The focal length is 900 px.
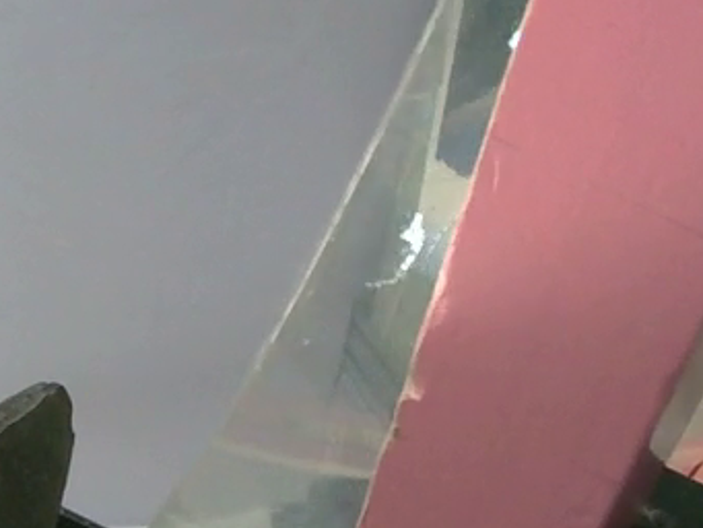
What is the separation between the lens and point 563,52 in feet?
0.233

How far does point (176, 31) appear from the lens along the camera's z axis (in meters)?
0.691

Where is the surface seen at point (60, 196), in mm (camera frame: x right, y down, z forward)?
(-234, -53, 710)

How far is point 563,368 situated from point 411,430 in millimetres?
16

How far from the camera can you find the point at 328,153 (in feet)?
2.514

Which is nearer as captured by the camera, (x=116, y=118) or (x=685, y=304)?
(x=685, y=304)

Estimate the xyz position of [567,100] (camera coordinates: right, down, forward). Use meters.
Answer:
(0.017, -0.013, 0.072)

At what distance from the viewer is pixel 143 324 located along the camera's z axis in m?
0.772

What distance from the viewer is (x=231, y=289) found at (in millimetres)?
786

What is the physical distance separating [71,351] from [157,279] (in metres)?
0.098

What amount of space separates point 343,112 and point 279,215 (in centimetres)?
10.3

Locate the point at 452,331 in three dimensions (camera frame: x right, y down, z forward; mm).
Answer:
(9, 6, 80)

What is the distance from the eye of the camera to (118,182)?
0.719 meters

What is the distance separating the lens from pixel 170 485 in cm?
84.2

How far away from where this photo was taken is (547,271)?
7.5 cm

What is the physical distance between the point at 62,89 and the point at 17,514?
0.612m

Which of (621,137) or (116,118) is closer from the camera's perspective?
(621,137)

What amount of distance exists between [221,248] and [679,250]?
712 millimetres

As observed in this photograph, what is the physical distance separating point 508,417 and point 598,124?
0.086 feet

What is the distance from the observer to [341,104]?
75.3 cm
